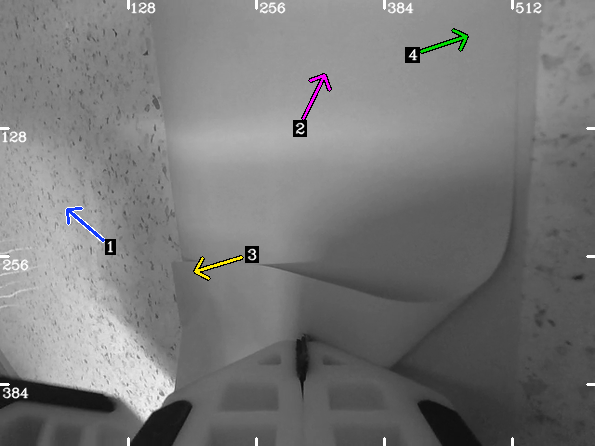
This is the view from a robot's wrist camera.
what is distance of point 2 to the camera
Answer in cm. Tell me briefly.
The camera is 8 cm from point 2.
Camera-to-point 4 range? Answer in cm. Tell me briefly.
About 6 cm from the camera.
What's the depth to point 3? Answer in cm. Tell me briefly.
Point 3 sits about 12 cm away.
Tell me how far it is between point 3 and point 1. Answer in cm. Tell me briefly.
The distance is about 11 cm.
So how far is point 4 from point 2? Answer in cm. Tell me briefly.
Roughly 3 cm.
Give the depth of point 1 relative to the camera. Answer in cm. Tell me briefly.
I'd say 19 cm.
